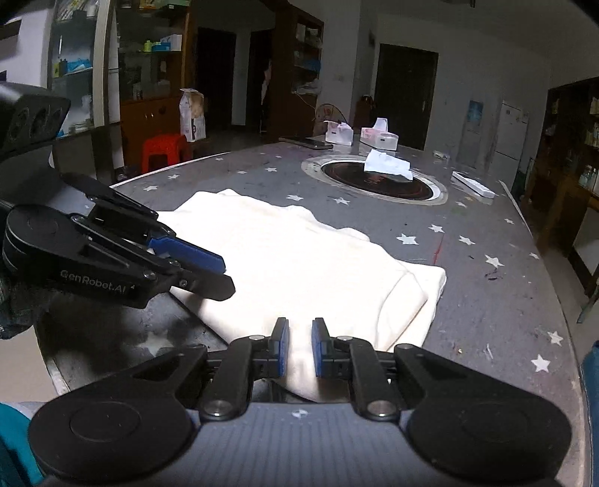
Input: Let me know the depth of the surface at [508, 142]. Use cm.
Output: 299.9 centimetres
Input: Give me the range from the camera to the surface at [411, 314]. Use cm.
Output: 17.9 centimetres
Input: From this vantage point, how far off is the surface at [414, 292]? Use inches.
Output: 7.6 inches
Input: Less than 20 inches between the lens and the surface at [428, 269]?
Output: yes
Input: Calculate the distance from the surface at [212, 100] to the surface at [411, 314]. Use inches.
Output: 198.1 inches
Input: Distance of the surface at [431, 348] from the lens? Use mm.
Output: 178 millimetres
